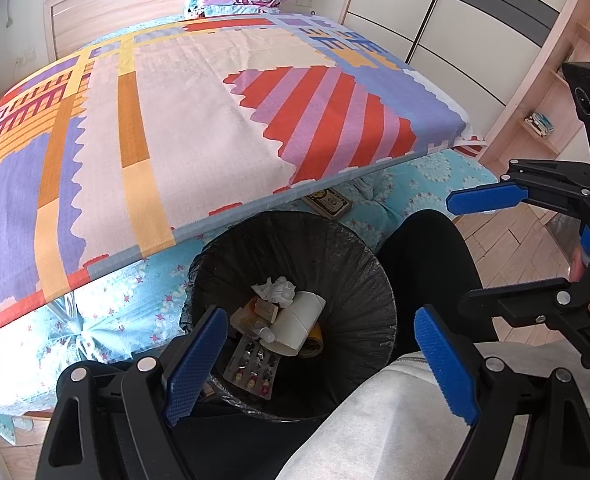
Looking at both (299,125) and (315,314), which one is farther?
(315,314)

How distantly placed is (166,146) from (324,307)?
0.30 meters

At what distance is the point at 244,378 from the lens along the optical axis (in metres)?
0.27

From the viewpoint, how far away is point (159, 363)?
0.237 feet

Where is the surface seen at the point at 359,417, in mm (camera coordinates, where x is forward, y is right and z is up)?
(154, 42, -124)

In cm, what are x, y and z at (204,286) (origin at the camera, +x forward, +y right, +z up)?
(27.2, -9.6, -4.8)

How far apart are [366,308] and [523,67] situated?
170.3 cm

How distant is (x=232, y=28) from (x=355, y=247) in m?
0.44

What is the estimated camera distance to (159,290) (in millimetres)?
384

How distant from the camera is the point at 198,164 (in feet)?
0.63

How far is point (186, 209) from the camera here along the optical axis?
17.8 centimetres

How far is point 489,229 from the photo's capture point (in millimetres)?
1290

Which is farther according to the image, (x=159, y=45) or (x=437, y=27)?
(x=437, y=27)

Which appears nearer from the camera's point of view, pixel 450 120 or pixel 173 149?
pixel 173 149

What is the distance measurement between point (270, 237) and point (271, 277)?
0.08 meters

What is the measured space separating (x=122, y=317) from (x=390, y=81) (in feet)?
1.86

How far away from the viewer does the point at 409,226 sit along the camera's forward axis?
1.532ft

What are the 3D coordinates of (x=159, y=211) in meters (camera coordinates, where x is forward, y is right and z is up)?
(0.170, -0.095, 0.019)

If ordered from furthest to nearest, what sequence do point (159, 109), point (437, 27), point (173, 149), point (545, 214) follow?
point (545, 214) > point (437, 27) > point (159, 109) > point (173, 149)

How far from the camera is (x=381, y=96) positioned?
1.017ft

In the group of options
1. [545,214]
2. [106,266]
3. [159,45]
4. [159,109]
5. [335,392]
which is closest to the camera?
[106,266]

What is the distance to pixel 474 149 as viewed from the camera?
0.42 meters

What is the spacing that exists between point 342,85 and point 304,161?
165 mm
